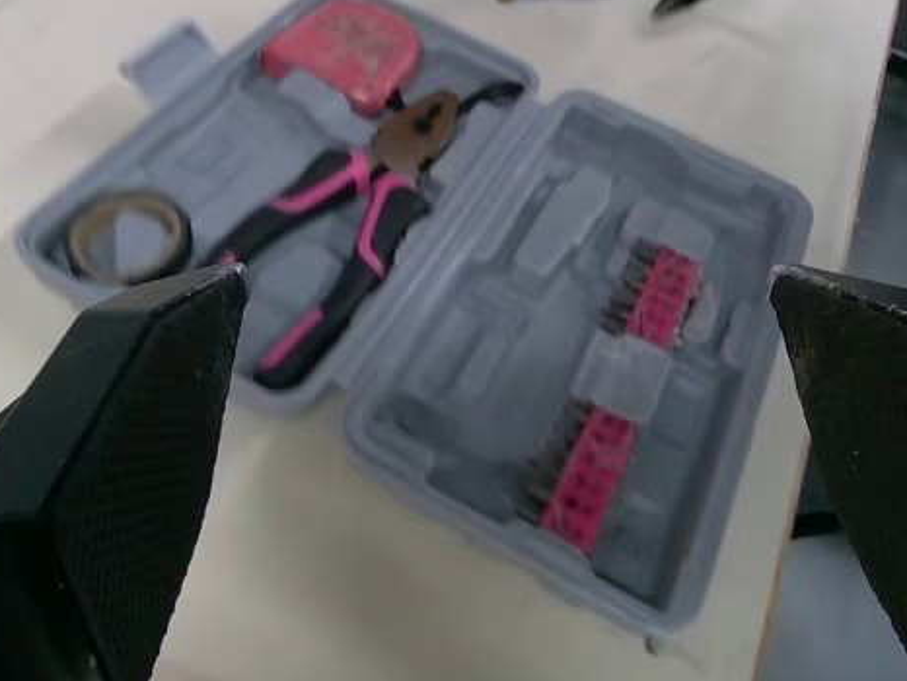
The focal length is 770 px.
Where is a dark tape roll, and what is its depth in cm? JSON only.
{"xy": [113, 205], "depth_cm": 28.0}
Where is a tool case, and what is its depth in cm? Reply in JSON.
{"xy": [481, 341], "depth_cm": 27.1}
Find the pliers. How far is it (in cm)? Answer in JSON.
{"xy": [386, 170], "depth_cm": 30.6}
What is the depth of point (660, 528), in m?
0.24
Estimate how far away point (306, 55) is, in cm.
33.5
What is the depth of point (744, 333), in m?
0.29
